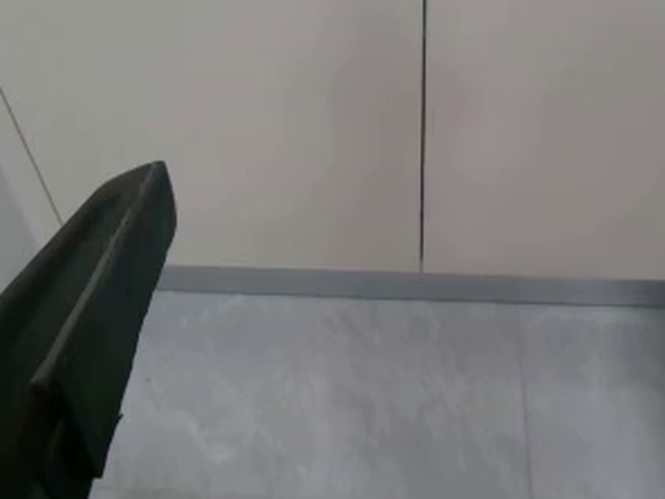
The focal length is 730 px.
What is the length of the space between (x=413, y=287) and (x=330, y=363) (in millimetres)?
146

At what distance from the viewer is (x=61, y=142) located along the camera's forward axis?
749 mm

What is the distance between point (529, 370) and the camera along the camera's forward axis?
856 mm

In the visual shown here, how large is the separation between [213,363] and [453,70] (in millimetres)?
470

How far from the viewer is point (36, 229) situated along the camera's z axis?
2.752 ft

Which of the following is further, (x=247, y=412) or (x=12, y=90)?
(x=247, y=412)

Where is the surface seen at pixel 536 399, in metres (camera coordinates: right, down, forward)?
(0.237, 0.175, 0.830)

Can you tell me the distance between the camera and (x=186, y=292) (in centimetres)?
98.0

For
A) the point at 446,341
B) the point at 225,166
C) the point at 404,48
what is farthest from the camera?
the point at 446,341

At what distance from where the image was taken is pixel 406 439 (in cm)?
81.2

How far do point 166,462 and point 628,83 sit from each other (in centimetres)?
61.9

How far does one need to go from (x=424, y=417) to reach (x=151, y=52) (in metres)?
0.486

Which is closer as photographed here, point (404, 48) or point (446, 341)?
point (404, 48)

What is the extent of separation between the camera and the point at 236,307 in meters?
0.958

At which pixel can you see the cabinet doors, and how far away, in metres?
(410, 12), 0.609 metres

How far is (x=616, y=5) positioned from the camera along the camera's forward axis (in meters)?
0.582

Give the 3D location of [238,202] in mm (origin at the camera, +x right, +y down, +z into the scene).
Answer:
(-99, -50, 788)

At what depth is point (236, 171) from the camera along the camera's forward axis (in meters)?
0.755
